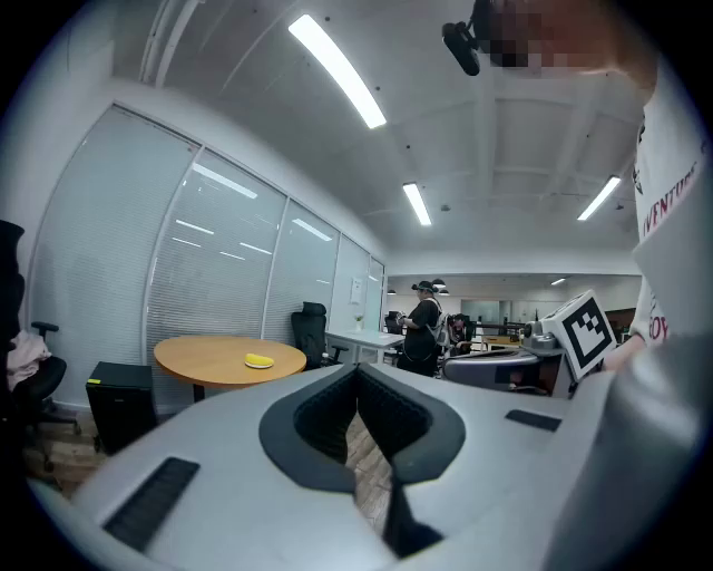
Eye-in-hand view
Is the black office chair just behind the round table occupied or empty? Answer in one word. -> Empty
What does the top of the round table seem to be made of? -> It seems to be made of wood, or something with a wood-like finish.
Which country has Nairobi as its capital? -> Kenya
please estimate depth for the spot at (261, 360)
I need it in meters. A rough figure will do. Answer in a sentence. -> Its depth is about 0.8 m.
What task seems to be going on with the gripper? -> Possibly approaching a table to handle an item
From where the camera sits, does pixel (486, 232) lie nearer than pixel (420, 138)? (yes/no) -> no
